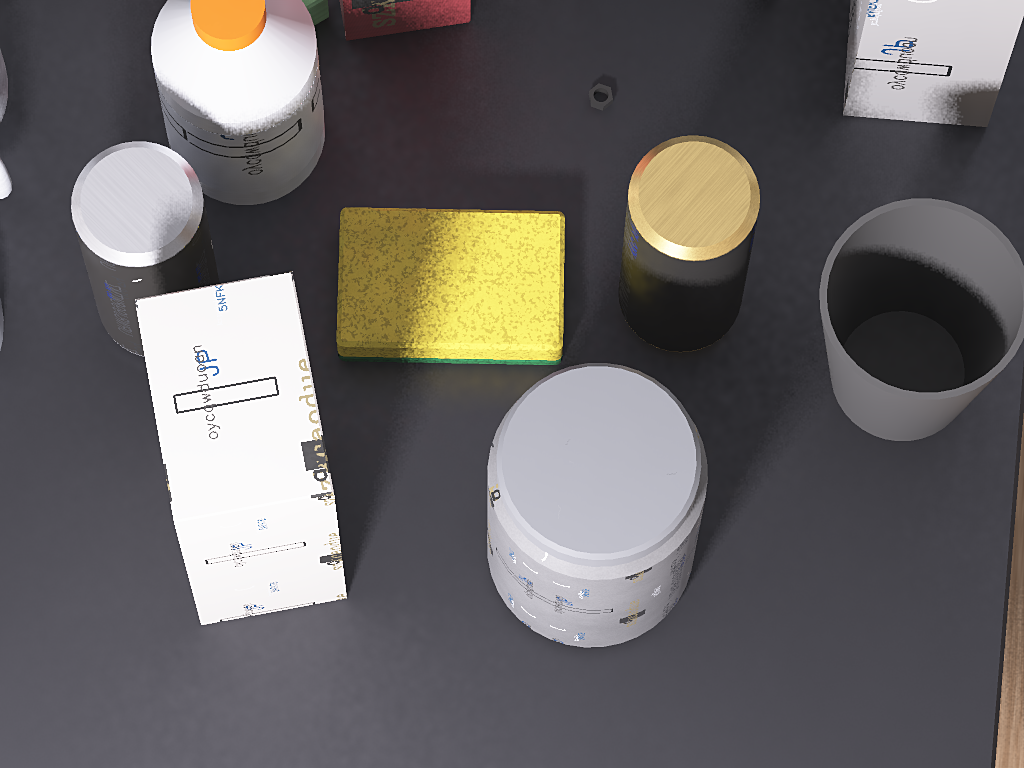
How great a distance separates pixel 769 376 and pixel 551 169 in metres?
0.132

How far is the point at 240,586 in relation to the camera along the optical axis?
177.1 cm

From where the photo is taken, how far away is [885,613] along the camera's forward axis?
5.987 ft

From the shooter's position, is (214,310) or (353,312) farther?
(353,312)

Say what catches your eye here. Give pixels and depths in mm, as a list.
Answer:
- can (140, 232): 1729 mm
- cup (919, 315): 1858 mm

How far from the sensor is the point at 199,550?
1.705 metres

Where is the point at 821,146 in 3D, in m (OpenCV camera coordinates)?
(0.134, -0.103, 1.884)

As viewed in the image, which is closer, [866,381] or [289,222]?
[866,381]

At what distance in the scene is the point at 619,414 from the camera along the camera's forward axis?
1700 mm

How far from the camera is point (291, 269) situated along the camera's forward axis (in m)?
1.866

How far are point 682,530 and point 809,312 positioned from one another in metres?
0.191

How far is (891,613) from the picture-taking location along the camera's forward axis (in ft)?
5.987

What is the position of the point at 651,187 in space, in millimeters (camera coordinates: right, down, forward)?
(56, -79, 1736)

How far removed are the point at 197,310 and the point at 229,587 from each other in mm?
142

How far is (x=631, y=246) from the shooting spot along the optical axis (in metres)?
1.765

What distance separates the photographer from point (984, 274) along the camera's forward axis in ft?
5.878

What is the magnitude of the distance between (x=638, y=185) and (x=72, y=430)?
0.917 feet
